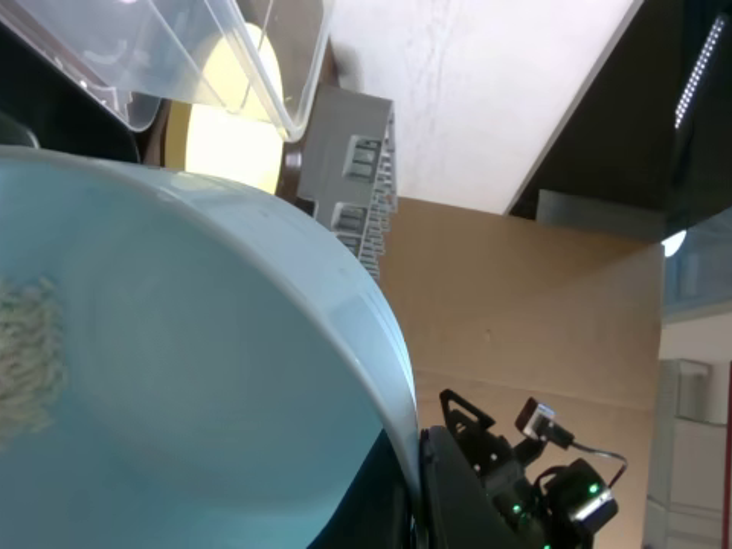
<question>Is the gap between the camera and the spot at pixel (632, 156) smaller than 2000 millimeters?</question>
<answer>yes</answer>
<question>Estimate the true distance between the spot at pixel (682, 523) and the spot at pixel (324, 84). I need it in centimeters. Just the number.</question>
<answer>286.0</answer>
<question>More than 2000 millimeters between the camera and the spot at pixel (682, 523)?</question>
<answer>yes</answer>
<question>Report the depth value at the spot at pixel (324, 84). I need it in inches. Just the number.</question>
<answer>27.2</answer>
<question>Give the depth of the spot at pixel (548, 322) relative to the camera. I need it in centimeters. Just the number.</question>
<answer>113.6</answer>
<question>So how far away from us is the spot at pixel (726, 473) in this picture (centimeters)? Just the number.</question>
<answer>239.5</answer>
